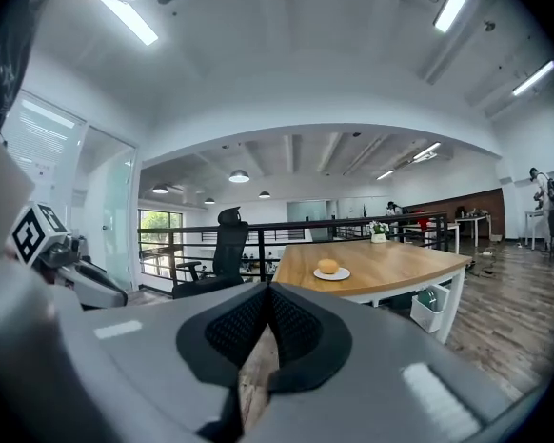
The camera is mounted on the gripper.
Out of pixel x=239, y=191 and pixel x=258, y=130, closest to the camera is pixel x=258, y=130.
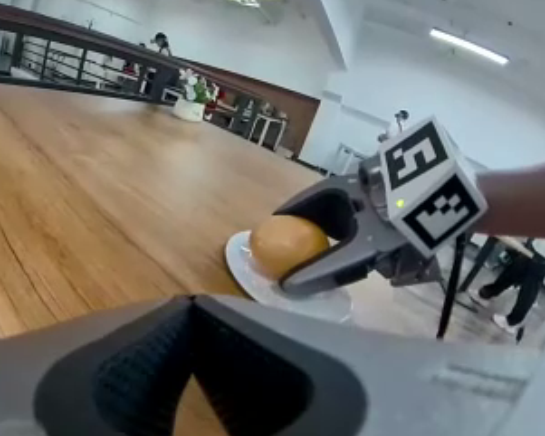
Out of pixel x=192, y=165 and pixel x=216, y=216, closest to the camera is pixel x=216, y=216.
